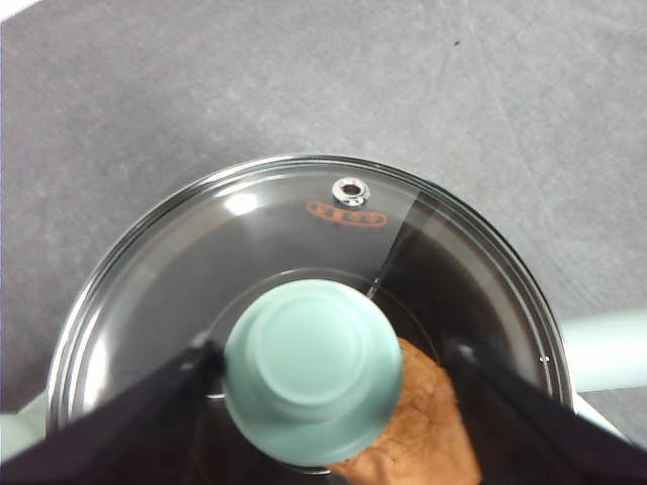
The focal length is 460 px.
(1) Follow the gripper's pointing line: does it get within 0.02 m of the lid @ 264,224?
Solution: No
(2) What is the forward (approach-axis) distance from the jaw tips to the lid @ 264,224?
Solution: 6.6 cm
